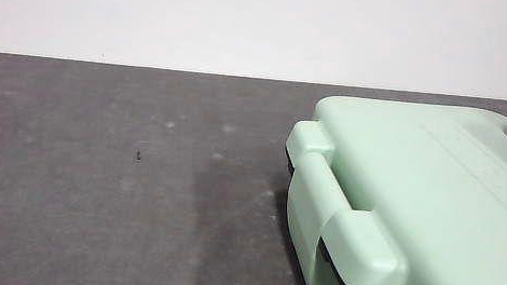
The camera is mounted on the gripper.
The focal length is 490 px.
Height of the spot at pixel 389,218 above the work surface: 3.2 in
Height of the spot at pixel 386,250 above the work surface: 3.1 in
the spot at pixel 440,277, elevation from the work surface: 3.3 in
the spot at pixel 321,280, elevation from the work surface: 1.0 in
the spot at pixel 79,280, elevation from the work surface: 0.0 in
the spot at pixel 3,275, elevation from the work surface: 0.0 in
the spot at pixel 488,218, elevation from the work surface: 3.4 in
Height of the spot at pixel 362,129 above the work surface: 3.4 in
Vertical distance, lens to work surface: 8.3 in
